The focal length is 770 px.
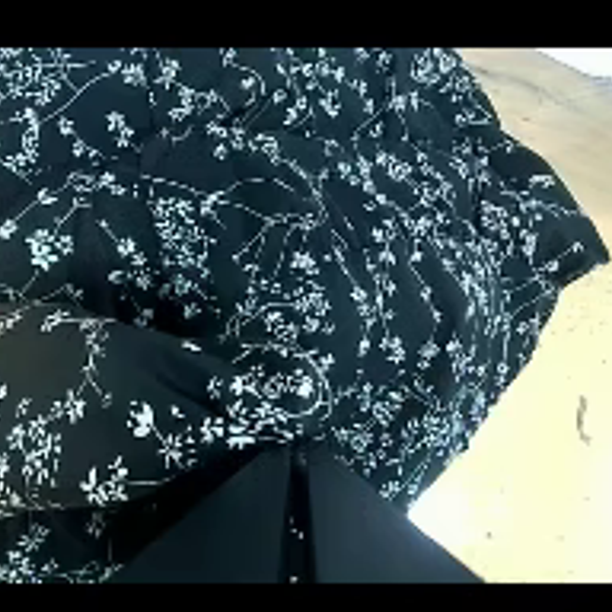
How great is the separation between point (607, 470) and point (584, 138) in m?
0.263

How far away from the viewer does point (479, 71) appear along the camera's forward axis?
54.7 cm

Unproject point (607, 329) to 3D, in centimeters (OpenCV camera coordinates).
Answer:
(23.5, 1.9, 60.3)

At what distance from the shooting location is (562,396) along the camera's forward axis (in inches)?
21.74

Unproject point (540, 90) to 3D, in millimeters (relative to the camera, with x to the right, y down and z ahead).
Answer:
(178, -164, 594)

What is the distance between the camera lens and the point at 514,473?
512mm

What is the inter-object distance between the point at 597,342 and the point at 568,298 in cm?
4.4

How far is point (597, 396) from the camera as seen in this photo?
0.578m

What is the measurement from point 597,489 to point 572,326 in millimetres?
121

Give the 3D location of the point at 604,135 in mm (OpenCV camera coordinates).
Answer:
(246, -141, 644)

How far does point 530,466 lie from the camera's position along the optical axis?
523 mm

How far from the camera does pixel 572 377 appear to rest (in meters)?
0.562

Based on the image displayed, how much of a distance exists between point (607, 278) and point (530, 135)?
0.132 metres

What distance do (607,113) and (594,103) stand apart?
0.062 ft

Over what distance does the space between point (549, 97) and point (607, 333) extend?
0.188m

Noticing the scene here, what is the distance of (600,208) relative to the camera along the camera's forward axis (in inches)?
24.74

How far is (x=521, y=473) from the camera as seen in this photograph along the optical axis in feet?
1.693

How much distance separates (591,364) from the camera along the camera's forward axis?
579mm
